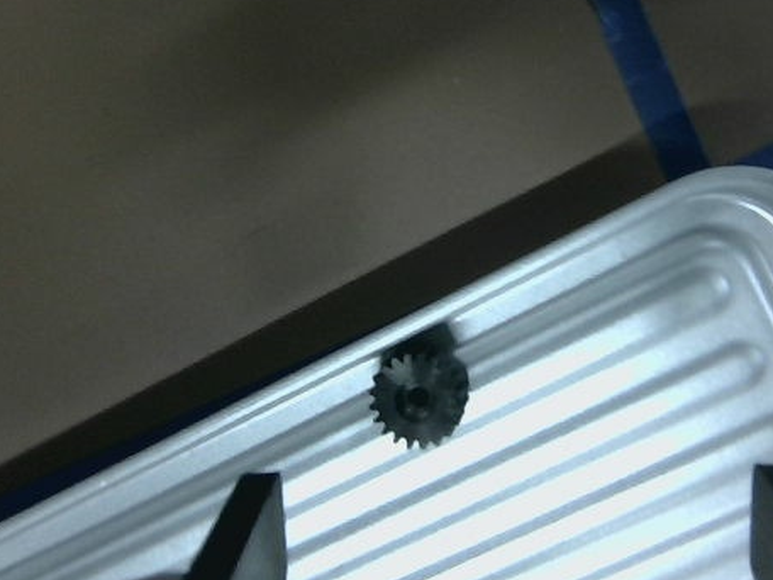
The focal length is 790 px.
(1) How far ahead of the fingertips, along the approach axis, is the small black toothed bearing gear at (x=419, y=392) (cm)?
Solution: About 2.1 cm.
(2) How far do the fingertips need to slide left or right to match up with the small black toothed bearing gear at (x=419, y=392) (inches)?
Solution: Should be 0.8 in left.
